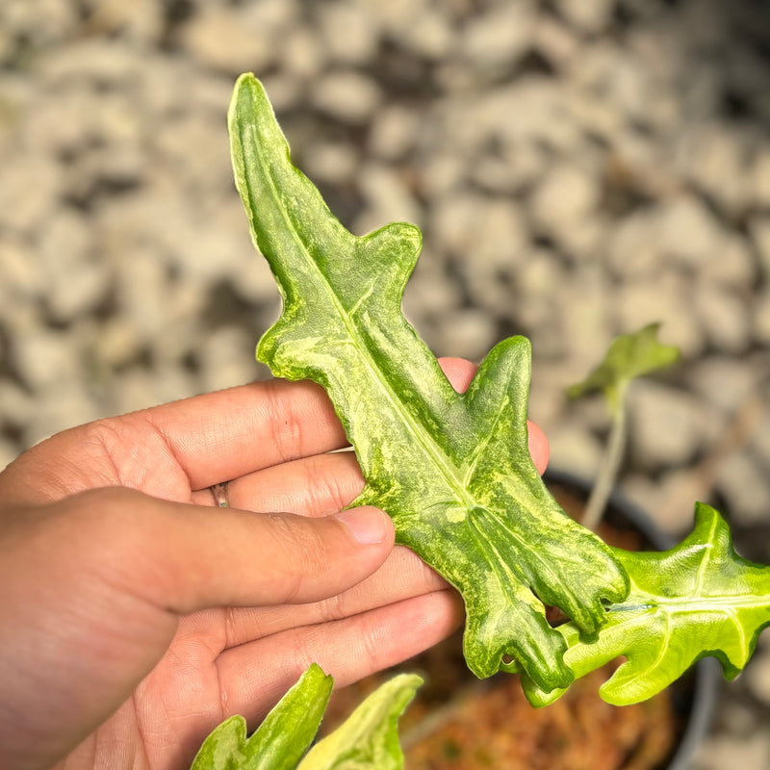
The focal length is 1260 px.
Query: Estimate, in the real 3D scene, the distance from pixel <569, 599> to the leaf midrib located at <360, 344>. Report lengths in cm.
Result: Roughly 7.2 centimeters in a straight line.
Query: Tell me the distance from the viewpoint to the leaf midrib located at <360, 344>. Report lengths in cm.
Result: Somewhere near 28.1 centimeters.
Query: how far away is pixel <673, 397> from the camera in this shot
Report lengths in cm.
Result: Somewhere near 41.4 centimeters.
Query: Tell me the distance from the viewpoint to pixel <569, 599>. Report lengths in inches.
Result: About 10.7 inches from the camera.
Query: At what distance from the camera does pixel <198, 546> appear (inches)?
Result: The camera is 9.9 inches from pixel <198, 546>.
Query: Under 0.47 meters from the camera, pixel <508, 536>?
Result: yes
